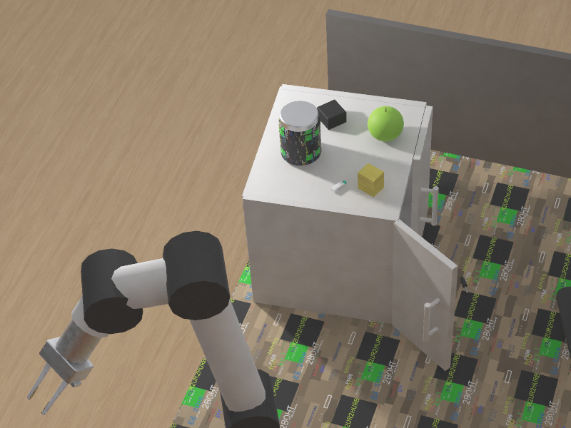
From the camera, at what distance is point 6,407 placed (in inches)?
142.31

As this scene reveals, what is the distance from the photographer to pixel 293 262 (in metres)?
2.65

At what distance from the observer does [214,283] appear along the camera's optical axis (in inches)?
80.19

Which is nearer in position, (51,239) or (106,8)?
(51,239)

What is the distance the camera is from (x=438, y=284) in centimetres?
247.0

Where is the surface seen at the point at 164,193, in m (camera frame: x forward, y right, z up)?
(4.118, -0.374, 0.063)

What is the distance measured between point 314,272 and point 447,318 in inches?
11.70

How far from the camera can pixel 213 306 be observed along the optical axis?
2077mm

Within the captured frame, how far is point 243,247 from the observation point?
395.5 cm

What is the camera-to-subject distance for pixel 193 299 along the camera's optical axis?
6.748 ft

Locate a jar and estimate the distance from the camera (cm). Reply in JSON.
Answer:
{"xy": [300, 133], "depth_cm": 252.2}

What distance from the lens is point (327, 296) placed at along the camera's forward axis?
270.4 centimetres

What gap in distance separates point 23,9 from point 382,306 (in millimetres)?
2525

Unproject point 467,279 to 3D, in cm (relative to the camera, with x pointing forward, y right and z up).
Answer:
(279.0, 38.2, -13.8)

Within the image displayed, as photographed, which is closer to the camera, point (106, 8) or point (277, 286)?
point (277, 286)

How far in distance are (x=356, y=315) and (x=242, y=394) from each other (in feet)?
1.64

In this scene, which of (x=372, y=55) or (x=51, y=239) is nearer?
(x=372, y=55)

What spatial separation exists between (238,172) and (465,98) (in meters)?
1.20
